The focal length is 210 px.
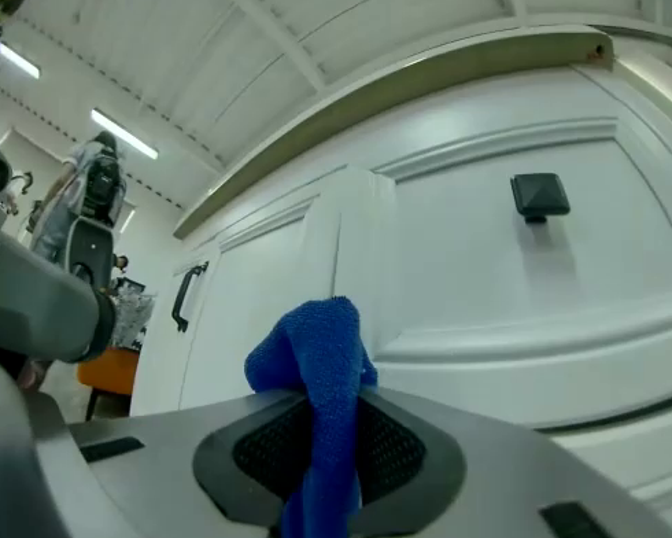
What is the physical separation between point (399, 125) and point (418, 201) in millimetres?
117

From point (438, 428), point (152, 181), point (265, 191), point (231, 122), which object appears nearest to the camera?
point (438, 428)

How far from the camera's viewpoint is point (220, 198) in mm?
410

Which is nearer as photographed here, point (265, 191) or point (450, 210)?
point (450, 210)

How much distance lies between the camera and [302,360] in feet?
0.294

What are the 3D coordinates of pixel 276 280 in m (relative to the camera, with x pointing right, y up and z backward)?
(-0.059, -0.011, -0.200)

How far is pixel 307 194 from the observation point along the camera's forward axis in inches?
9.01

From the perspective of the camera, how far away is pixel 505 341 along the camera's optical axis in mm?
79

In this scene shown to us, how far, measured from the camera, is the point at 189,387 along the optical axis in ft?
0.713

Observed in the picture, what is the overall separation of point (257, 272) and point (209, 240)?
242mm

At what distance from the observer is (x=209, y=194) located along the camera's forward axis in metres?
0.422

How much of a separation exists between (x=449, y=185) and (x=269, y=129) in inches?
109.72

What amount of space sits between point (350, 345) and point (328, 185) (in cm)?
17.5

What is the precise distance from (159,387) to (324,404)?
16.23 inches

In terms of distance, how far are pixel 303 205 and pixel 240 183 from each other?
0.230 metres

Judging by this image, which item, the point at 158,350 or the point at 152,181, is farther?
the point at 152,181

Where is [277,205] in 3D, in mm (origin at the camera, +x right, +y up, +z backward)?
(-77, 85, -263)

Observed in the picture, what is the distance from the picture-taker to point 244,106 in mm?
1998

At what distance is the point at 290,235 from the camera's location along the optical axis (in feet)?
0.730

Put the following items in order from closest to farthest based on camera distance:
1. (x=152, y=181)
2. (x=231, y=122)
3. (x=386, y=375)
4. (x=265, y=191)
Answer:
(x=386, y=375)
(x=265, y=191)
(x=231, y=122)
(x=152, y=181)

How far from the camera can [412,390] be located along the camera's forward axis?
9.1cm

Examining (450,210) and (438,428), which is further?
(450,210)

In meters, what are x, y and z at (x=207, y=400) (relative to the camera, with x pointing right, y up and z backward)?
(-0.145, -0.146, -0.185)
